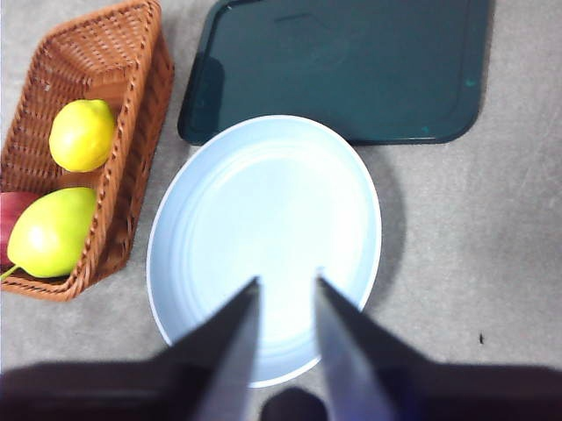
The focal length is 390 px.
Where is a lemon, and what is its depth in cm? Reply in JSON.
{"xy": [82, 134], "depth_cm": 37.2}
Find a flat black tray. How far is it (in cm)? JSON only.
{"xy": [352, 60], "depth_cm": 31.9}
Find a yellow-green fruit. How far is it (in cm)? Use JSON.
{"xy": [51, 231], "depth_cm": 32.4}
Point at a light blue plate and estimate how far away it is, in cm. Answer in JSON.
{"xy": [263, 228], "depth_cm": 31.7}
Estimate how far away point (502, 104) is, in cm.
26.1
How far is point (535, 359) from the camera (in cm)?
21.5
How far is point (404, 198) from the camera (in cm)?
27.4
